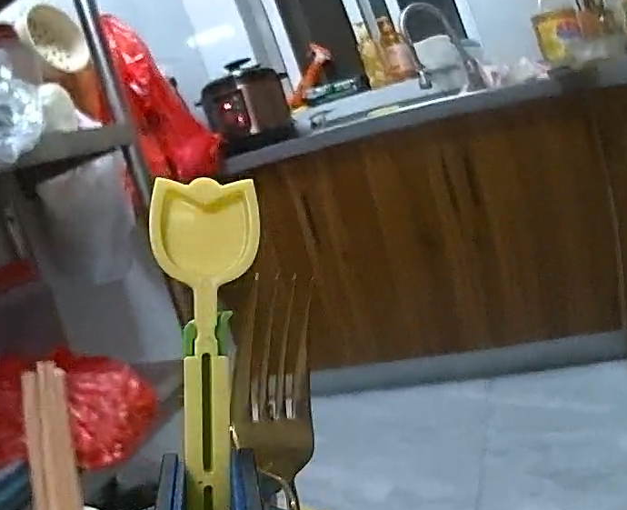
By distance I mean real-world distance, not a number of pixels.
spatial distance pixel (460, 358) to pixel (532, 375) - 22cm
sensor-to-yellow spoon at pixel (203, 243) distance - 12cm
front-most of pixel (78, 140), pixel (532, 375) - pixel (78, 140)
